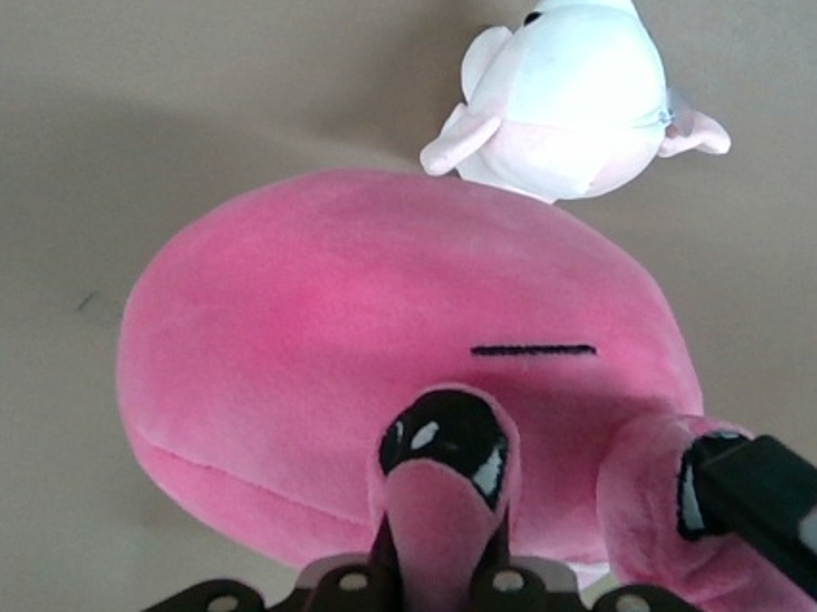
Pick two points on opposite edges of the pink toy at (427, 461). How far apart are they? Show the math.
Real size ≈ 12.1 cm
Edges: (253, 546), (681, 339)
Size in pixels = √((681 - 253)² + (546 - 339)²) = 475 px
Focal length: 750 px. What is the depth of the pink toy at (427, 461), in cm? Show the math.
Distance from the camera = focal length · real size / size in pixels = 750 · 12.1 / 475 = 19.1 cm
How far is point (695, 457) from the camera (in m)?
0.165
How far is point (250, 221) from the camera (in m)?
0.191
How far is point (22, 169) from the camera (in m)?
0.447
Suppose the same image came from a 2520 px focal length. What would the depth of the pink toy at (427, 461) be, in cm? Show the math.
Distance from the camera = focal length · real size / size in pixels = 2520 · 12.1 / 475 = 64.2 cm
